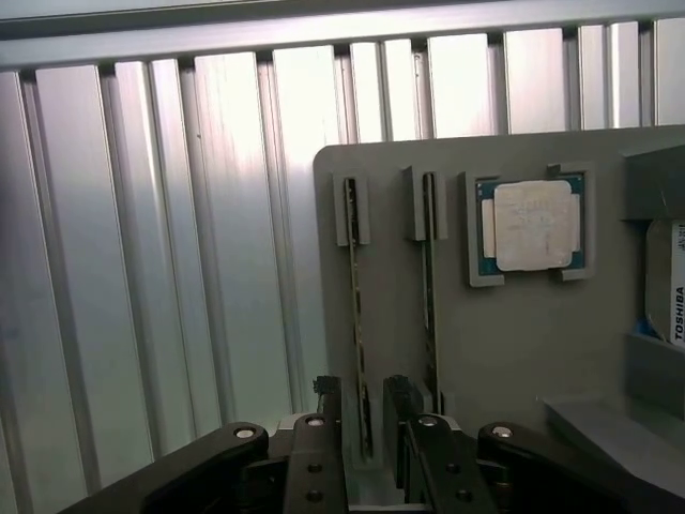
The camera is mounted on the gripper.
What's the camera's distance to the hard drive at (670,288)? (in mm) Format: JSON
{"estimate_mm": 200}
Of the ram at (354,288) and pixel (99,488), which lies nearer to the camera? Format: JSON
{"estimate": "ram at (354,288)"}
how far between the grey holder at (535,352) and the hard drive at (670,288)
(in mm) Format: JSON
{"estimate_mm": 69}
Distance of the square processor chip at (530,225) from the lens? (in mm) Format: JSON
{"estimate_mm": 205}
Would you say the grey holder at (535,352) sits under 500 millimetres away from the camera? Format: JSON
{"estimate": true}
So how far away from us is pixel (446,338) in this picture? (in mm) Format: JSON
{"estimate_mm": 222}
Find the real distance, not the image one, between the ram at (354,288) and the square processor chip at (530,225). (in mm) Format: JSON
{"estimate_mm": 91}
